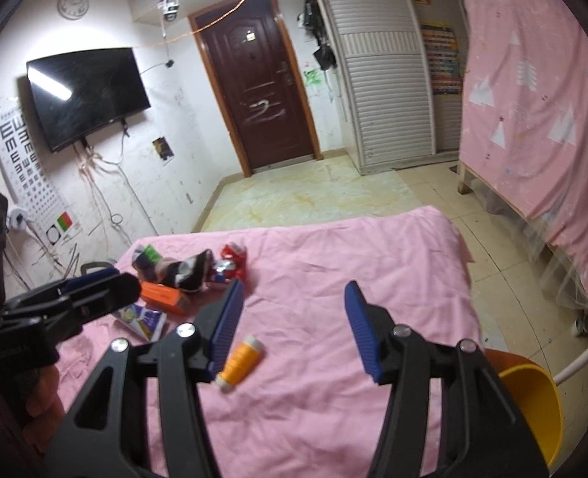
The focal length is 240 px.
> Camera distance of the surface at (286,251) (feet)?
1.0 feet
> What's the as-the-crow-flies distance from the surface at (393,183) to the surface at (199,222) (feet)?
5.6 feet
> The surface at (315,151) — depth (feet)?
8.0 feet
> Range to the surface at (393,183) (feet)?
5.7 feet
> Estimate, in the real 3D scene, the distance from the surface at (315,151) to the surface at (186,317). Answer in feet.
8.0 feet
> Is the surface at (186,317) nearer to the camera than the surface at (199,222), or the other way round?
the surface at (186,317)
